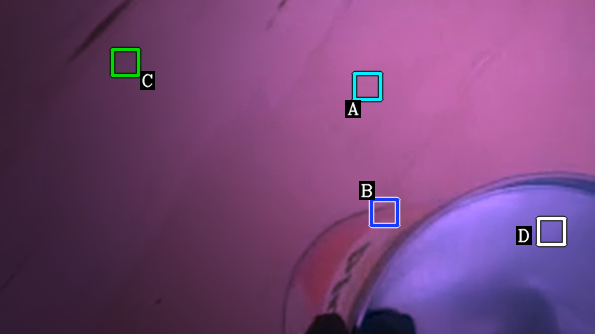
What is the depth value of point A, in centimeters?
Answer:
18.4 centimetres
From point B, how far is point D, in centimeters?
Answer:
5.7 centimetres
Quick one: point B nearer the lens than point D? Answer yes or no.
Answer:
no
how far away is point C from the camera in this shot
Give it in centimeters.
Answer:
17.7 centimetres
